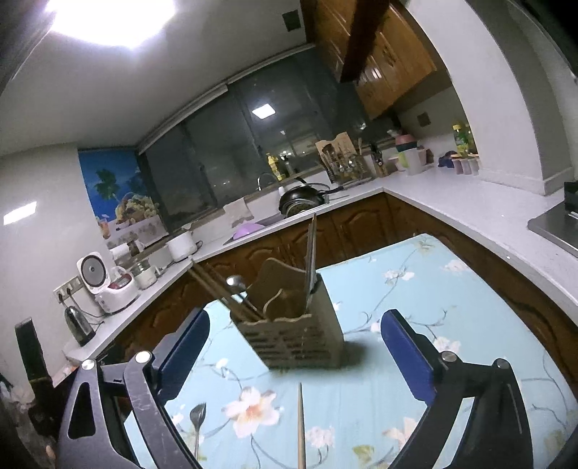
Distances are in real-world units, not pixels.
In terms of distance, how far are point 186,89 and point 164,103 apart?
0.243 metres

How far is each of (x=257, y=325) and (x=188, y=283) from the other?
1262mm

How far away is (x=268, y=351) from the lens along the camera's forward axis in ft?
1.060

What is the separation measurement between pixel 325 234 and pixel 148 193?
1881 millimetres

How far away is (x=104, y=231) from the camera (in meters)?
1.316

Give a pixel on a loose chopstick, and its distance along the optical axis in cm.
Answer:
(301, 426), 21.4 cm

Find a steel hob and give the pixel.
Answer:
(556, 224)

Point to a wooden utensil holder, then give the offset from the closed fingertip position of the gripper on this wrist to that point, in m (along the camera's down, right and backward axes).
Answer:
(296, 336), offset (0.088, 0.004, -0.159)

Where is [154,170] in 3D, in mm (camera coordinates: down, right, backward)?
(-806, -1482, -1934)

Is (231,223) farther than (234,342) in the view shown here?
Yes

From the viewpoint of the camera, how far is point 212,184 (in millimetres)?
1949

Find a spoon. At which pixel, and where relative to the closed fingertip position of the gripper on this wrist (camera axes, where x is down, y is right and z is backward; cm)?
[237, 283], offset (2.7, -9.6, -23.4)

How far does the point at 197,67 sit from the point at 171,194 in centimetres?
128.9

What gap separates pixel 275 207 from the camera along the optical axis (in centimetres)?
174.2

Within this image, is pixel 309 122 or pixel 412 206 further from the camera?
pixel 309 122

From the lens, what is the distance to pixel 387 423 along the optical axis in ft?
0.571

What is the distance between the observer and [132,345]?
79.4 centimetres

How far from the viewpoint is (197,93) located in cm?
159.9

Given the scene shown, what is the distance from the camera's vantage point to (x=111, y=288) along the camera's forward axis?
3.129 feet

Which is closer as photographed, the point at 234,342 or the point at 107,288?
the point at 234,342

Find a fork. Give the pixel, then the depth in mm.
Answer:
(197,419), 263 mm

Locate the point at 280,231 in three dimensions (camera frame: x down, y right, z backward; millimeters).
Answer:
(-84, -74, -1292)
